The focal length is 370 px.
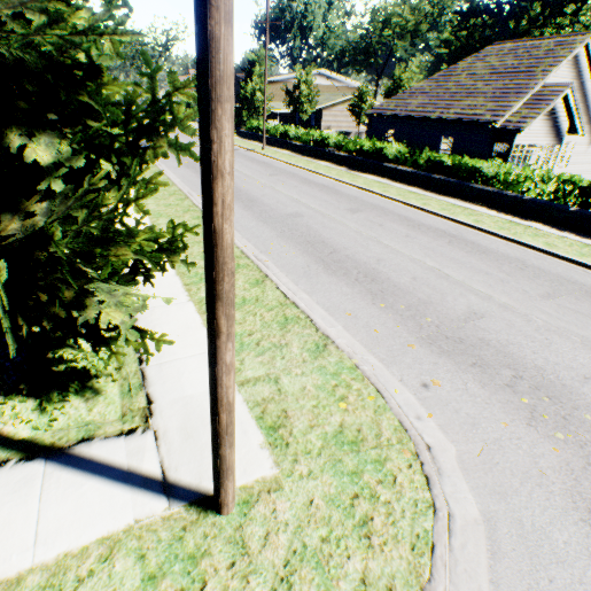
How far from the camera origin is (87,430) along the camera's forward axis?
4414mm

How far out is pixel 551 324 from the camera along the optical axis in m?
7.79

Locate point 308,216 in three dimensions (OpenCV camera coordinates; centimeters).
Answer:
(45, -303, 1378)

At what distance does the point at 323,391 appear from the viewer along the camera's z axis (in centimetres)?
535

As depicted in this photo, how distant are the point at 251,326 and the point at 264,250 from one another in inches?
162

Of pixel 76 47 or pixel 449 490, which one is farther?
pixel 449 490

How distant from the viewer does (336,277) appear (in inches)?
359

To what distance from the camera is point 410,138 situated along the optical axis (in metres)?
23.8

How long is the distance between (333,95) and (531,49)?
1563 inches

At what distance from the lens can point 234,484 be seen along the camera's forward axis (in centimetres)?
363

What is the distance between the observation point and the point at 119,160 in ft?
12.5

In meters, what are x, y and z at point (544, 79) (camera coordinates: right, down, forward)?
(12.57, -10.99, 18.77)

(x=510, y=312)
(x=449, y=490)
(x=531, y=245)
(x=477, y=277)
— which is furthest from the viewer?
(x=531, y=245)

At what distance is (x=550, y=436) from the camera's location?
5.09 meters

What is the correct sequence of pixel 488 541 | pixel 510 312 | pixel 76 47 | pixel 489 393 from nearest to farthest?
pixel 76 47 → pixel 488 541 → pixel 489 393 → pixel 510 312

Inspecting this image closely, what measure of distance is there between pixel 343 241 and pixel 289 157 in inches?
723

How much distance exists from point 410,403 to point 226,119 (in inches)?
184

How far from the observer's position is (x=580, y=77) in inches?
813

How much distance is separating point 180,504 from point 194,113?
4.38m

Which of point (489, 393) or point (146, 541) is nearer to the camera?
point (146, 541)

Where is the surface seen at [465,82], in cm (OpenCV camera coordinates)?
(1025, -1301, 2223)

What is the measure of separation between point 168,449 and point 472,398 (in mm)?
4288

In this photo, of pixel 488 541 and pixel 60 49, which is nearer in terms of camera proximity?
pixel 60 49
